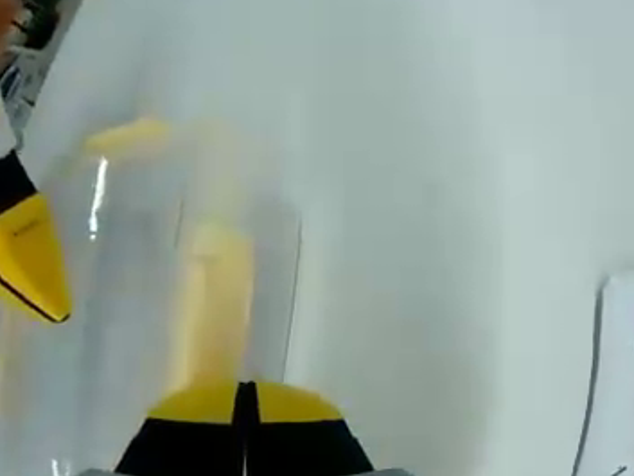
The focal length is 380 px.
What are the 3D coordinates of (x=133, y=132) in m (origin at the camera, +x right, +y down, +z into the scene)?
(-0.145, -0.085, 0.270)

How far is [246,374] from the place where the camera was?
18.5 cm

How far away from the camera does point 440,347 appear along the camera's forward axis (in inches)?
6.04

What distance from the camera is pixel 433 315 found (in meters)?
0.158

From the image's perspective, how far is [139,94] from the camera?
0.284 metres

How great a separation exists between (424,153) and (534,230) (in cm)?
6.5

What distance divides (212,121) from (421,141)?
0.138 meters

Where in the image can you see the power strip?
[622,408]

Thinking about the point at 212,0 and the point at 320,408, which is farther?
the point at 212,0

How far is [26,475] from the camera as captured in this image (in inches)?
8.83

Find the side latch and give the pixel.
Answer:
(216, 284)

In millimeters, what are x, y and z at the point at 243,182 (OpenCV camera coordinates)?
(-42, -32, 215)

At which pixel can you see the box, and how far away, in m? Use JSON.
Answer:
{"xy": [148, 318], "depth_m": 0.214}

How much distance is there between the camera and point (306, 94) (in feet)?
0.705

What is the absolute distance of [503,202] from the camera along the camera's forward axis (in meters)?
0.159

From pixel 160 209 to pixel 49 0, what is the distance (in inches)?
166.05

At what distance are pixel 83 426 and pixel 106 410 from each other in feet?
0.114

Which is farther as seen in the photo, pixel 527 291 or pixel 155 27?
pixel 155 27

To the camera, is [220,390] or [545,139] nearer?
[220,390]

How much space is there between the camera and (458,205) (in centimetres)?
16.6
